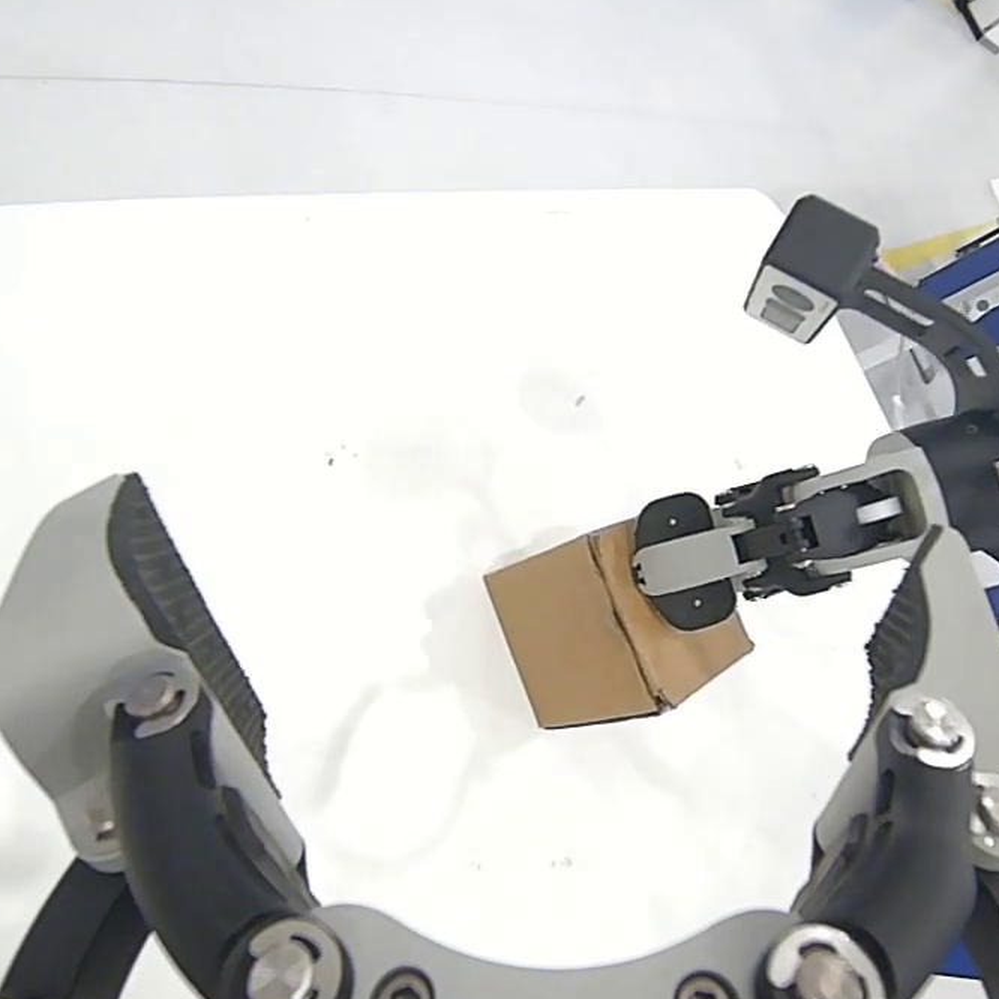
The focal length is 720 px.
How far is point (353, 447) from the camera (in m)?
0.338
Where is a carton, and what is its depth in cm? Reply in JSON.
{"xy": [585, 641], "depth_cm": 32.0}
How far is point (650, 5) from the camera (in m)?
2.468
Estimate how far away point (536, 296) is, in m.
0.460
